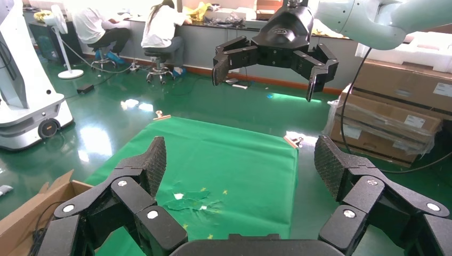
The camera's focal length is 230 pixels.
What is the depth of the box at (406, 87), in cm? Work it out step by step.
Real size ≈ 31.6 cm
Endpoints: (401, 108), (412, 65)
Apparent size = √((412 - 401)² + (108 - 65)²) = 44 px
Distance from the camera = focal length × real size / apparent size = 230 × 31.6 / 44 = 165.2 cm
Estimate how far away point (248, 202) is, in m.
0.628
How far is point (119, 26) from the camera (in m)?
3.565
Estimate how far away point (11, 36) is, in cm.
179.9
